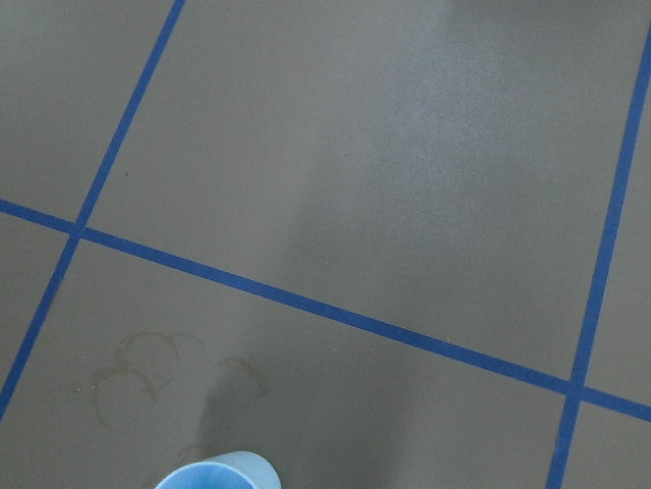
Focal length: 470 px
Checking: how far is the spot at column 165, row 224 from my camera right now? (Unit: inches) Somewhere near 15.0 in.
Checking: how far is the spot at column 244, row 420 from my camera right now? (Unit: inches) Somewhere near 13.5 in.
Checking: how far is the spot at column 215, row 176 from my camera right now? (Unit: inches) Somewhere near 15.2 in.
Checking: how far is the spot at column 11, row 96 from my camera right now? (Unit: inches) Somewhere near 16.4 in.
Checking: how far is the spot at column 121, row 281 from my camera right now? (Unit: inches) Somewhere near 14.7 in.
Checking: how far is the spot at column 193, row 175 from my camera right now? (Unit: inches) Somewhere near 15.2 in.
